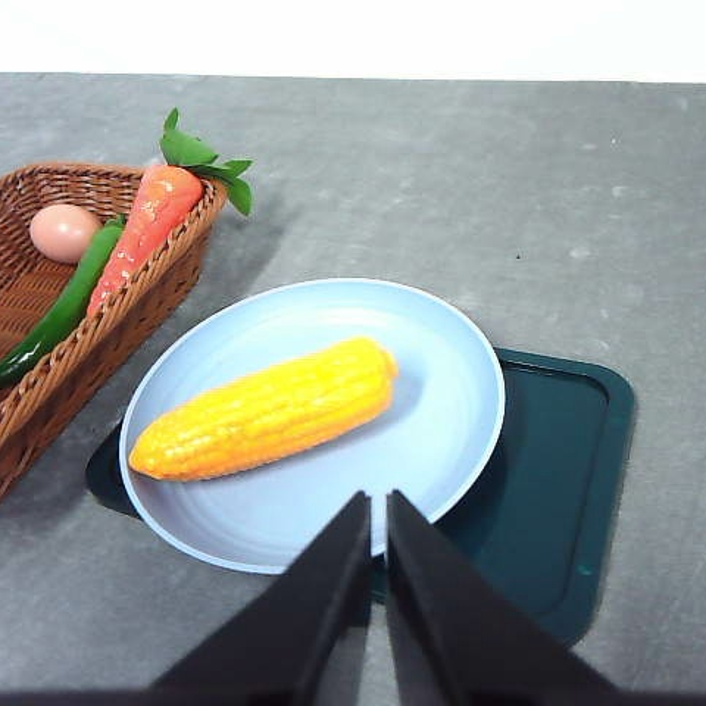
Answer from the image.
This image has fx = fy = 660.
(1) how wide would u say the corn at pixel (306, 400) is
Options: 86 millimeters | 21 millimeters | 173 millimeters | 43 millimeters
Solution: 43 millimeters
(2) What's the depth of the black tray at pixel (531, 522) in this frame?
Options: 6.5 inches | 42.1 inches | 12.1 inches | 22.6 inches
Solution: 12.1 inches
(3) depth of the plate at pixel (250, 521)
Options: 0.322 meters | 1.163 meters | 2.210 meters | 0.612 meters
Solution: 0.322 meters
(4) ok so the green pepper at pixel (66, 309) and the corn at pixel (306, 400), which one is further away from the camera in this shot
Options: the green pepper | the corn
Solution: the green pepper
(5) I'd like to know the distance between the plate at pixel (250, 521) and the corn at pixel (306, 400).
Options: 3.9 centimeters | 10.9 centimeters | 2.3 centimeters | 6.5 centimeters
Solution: 6.5 centimeters
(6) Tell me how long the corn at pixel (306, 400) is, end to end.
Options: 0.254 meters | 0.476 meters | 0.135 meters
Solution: 0.135 meters
